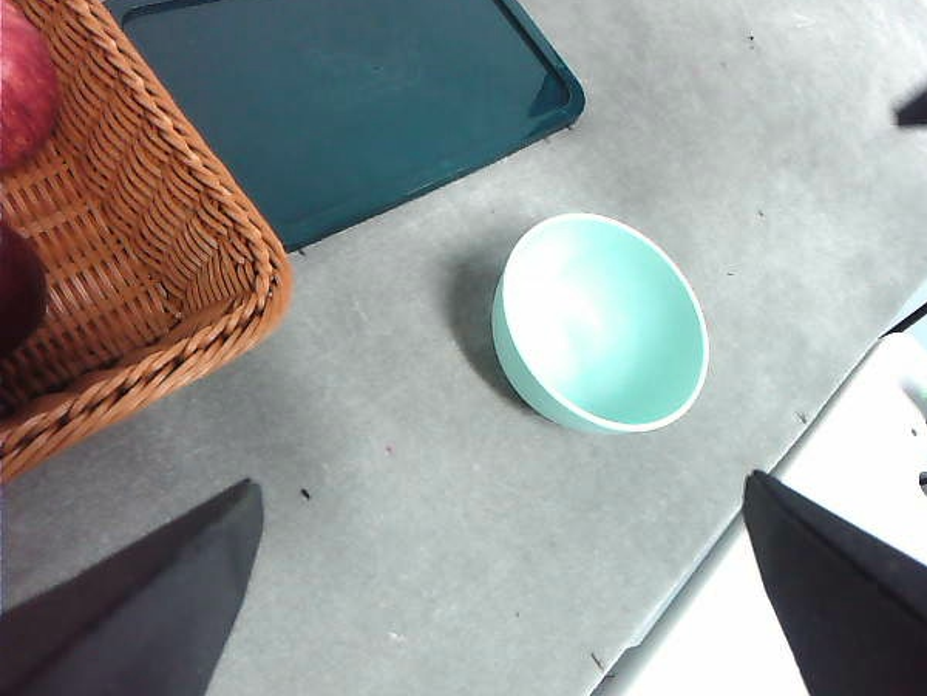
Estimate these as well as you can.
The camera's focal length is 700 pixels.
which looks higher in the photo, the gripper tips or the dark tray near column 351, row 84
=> the dark tray near column 351, row 84
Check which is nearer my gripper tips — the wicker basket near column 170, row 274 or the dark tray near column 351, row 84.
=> the wicker basket
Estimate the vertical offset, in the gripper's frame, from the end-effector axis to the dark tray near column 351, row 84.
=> 0.059 m up
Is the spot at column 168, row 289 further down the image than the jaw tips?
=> no
